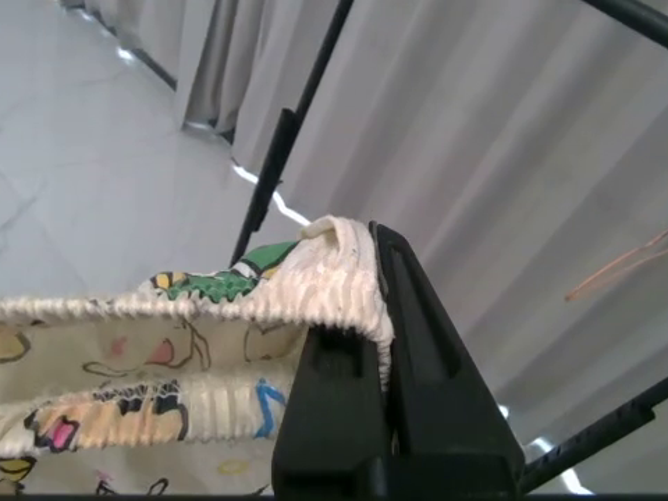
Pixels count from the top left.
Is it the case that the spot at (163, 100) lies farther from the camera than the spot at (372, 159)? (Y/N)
Y
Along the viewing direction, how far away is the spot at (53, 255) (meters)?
Seen from the camera, the spot at (53, 255) lies at a depth of 1.26 metres.
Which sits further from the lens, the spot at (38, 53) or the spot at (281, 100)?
Depth comparison of the spot at (281, 100) and the spot at (38, 53): the farther is the spot at (38, 53).
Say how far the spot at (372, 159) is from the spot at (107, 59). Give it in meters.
The spot at (372, 159) and the spot at (107, 59) are 1.51 metres apart.
